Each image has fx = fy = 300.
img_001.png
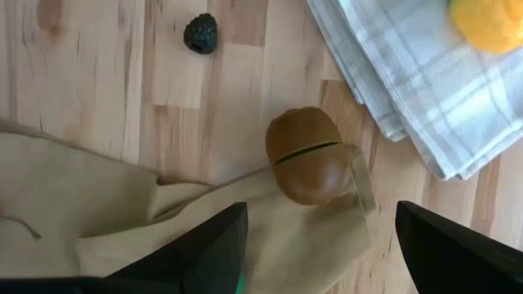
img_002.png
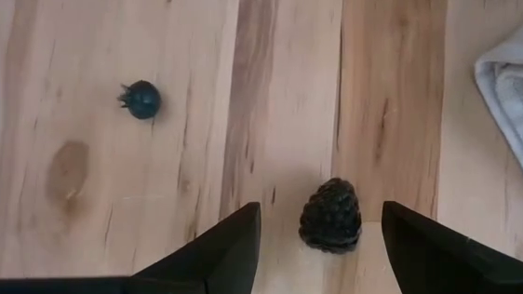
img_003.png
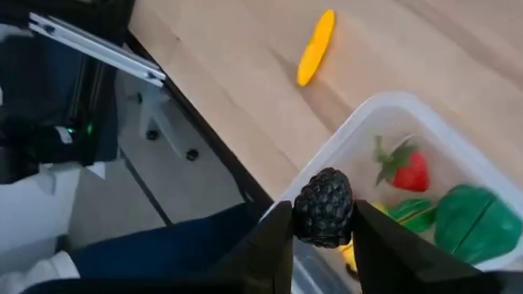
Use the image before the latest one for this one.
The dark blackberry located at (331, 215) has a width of 0.022 m.
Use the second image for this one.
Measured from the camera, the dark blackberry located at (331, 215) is 0.105 m away.
